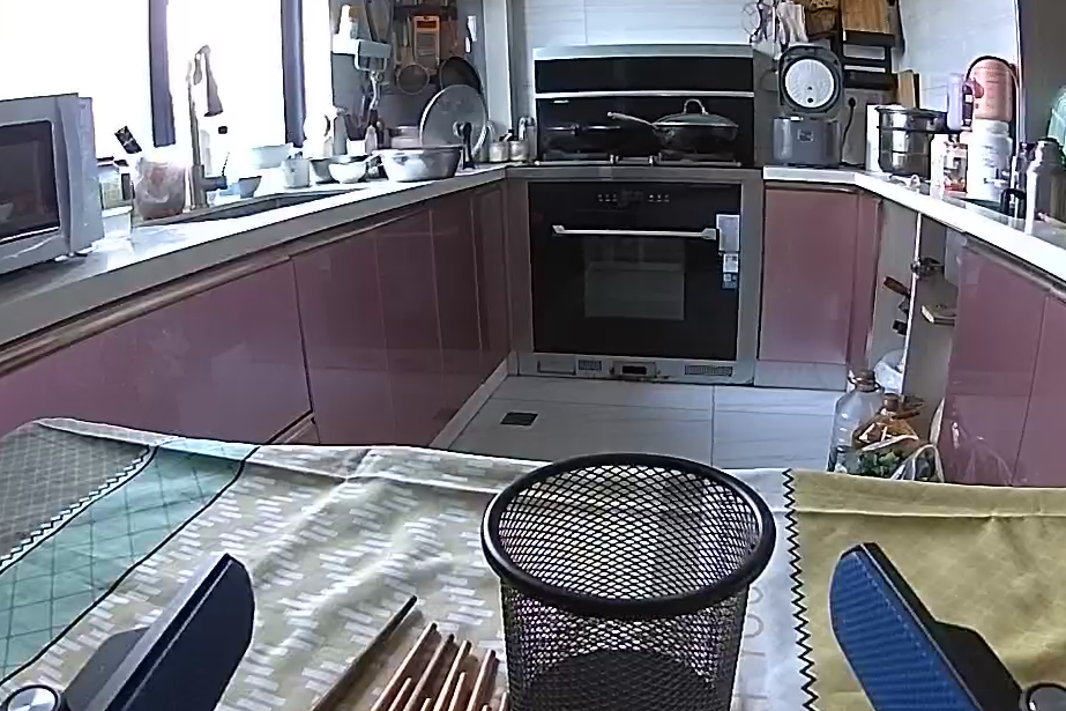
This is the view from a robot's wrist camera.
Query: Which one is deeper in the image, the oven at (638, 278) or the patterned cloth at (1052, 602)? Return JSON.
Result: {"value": "oven"}
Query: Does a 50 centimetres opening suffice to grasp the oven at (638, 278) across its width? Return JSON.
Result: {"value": false}
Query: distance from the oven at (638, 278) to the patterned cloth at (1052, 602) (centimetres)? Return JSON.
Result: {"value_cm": 227.7}
